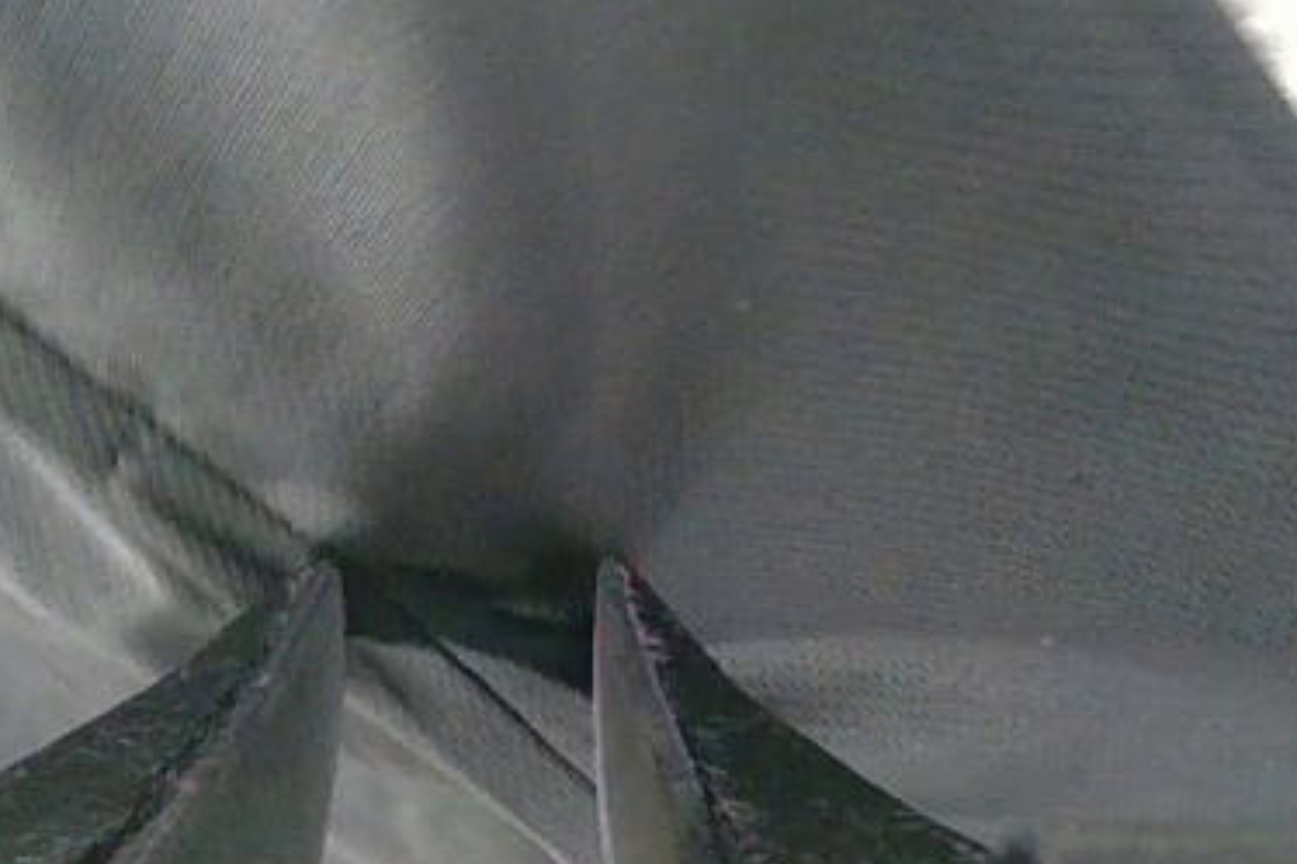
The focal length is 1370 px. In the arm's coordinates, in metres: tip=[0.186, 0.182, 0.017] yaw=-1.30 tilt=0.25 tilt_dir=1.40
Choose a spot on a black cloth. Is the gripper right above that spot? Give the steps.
Black cloth: at (64, 116)
Spot straight below the gripper: (468, 590)
Offset right in the picture ≈ -0.037 m
Offset up in the picture ≈ 0.052 m
Picture right, in the arm's axes = (cos(yaw), sin(yaw)) = (cos(-1.30), sin(-1.30)) = (0.267, -0.964)
Picture up, in the arm's axes = (-sin(yaw), cos(yaw)) = (0.964, 0.267)
Move = offset right × picture right + offset up × picture up = -0.037 × (0.267, -0.964) + 0.052 × (0.964, 0.267) = (0.040, 0.050) m
Target = tip + move = (0.186, 0.182) + (0.040, 0.050) = (0.226, 0.232) m
Length of the move = √(0.040² + 0.050²) = 0.064 m
Lined up (within 0.02 m)? 0.064 ≥ 0.02, so no
